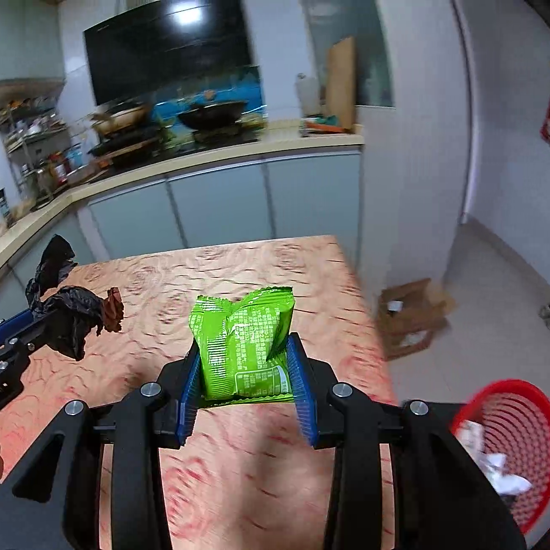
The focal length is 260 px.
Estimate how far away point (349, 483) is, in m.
0.04
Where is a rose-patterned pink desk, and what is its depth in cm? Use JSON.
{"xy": [249, 271], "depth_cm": 40.2}
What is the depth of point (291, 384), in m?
0.10
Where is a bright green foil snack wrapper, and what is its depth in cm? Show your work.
Position in the image: (245, 343)
Opposite edges: (198, 347), (286, 343)
Apparent size = √((286 - 198)² + (347 - 343)²) = 88 px
Real size ≈ 3.6 cm
Depth = focal length · real size / apparent size = 260 · 3.6 / 88 = 10.6 cm
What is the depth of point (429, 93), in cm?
46.9
